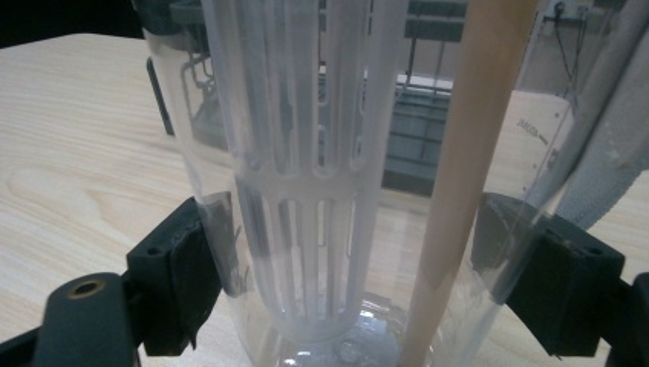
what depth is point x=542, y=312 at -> Somewhere near 7.3cm.
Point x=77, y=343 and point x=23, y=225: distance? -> Roughly 20.3cm in a straight line.
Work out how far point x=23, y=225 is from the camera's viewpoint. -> Roughly 19.4cm from the viewpoint.
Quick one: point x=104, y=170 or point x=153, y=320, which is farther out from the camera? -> I think point x=104, y=170.
